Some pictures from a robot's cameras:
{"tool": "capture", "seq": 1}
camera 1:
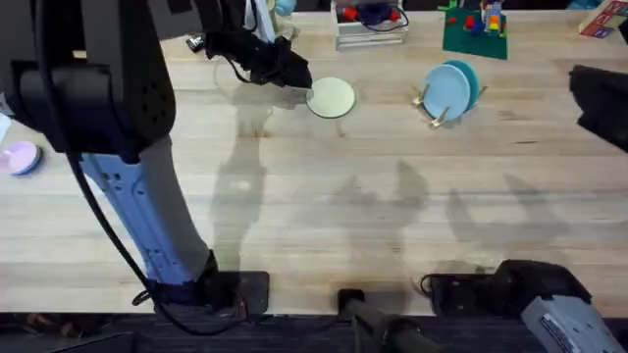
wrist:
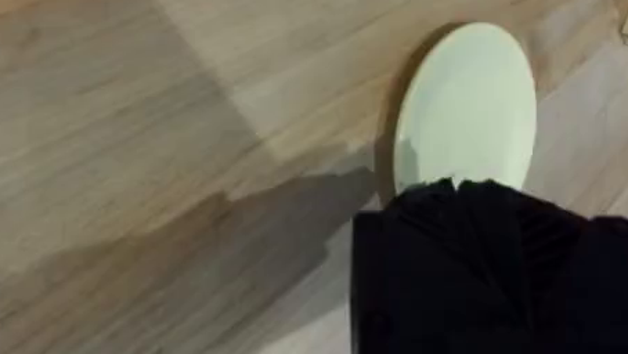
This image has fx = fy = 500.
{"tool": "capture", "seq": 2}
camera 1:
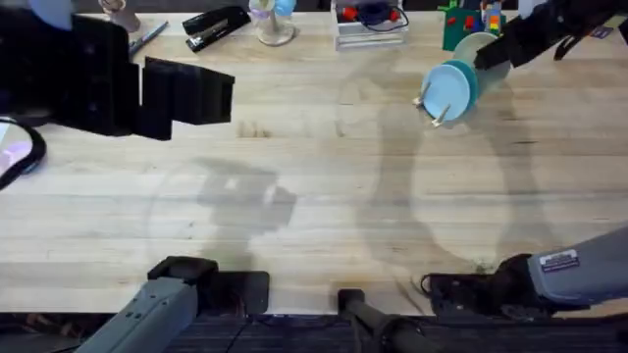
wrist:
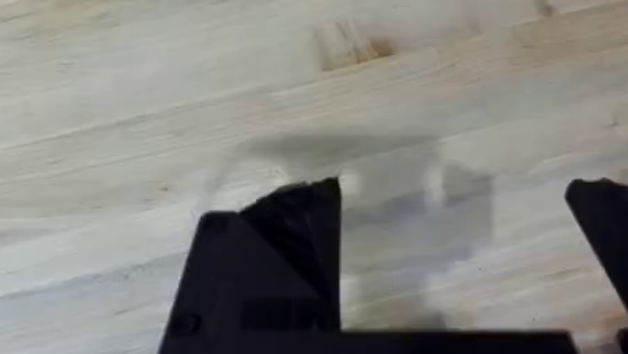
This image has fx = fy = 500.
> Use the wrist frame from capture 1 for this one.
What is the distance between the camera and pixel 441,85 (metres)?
0.226 m.
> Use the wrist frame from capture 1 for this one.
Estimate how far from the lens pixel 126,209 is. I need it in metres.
0.156 m.
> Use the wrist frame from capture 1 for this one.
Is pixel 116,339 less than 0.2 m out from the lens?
Yep.
